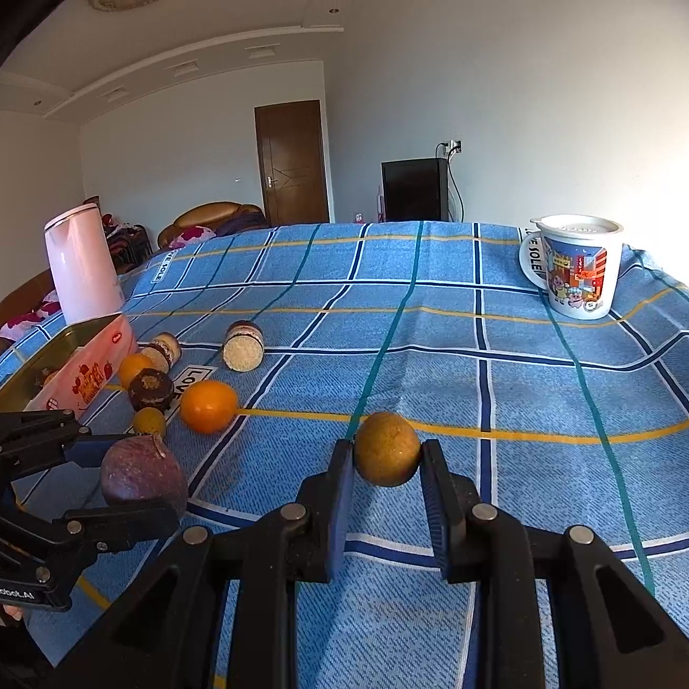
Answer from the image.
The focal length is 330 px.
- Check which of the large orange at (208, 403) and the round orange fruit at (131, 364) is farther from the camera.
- It's the round orange fruit.
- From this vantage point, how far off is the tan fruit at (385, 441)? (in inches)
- Close to 4.3 in.
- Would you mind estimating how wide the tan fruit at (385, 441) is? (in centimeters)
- 2.3 cm or so.
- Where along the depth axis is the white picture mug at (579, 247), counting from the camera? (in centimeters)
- Its depth is about 25.0 cm.
